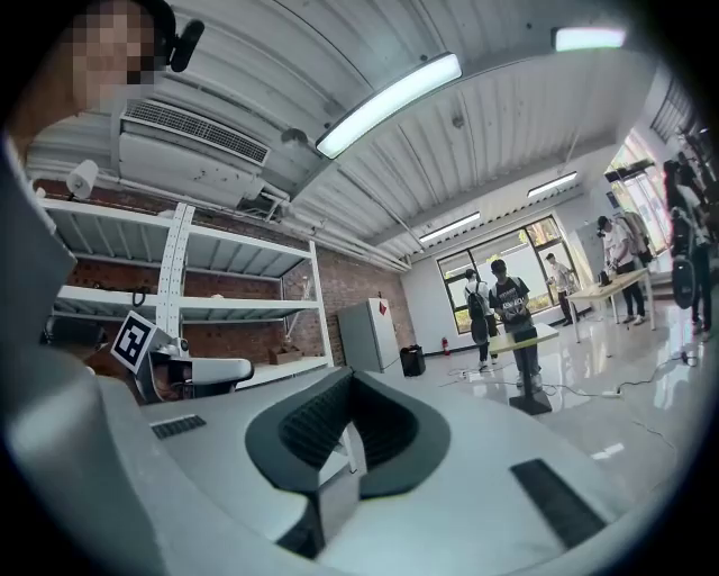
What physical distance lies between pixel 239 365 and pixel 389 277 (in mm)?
4220

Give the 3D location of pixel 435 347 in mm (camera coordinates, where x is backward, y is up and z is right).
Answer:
(-4194, -1695, 2153)

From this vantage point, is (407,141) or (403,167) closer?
(407,141)

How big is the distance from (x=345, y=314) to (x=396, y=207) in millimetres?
1865

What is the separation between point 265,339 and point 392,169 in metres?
2.349

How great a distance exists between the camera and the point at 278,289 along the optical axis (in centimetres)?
171.7

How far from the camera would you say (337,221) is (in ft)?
8.457

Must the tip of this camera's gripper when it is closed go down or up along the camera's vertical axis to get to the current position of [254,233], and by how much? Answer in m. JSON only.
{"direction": "up", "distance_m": 0.629}

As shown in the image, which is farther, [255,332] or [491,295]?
[491,295]

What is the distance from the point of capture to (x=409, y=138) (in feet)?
4.591

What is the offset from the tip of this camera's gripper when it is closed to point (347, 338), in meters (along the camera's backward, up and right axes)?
(-1.984, -0.626, -0.106)

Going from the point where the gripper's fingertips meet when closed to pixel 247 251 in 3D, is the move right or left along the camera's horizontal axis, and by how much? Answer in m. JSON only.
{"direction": "left", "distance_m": 0.774}

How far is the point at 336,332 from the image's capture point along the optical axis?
7.257 feet

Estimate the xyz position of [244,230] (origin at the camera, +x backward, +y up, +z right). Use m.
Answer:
(-1.576, 0.594, -1.212)

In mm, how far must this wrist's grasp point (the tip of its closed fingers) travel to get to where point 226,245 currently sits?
1224

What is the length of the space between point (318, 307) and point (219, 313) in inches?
27.82

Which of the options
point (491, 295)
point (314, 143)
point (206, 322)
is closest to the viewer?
point (206, 322)

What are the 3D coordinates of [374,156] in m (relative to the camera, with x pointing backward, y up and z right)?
(-1.587, 1.412, 0.200)

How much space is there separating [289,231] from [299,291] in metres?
0.781

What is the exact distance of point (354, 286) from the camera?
114.14 inches

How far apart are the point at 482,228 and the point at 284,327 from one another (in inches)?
188.51

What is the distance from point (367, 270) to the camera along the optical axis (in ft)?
11.400

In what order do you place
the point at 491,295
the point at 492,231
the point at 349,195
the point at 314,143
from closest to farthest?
1. the point at 314,143
2. the point at 491,295
3. the point at 349,195
4. the point at 492,231

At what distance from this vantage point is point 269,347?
1436 mm

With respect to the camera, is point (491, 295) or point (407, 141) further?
point (491, 295)

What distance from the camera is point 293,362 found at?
103.6 cm

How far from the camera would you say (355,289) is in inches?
113.50
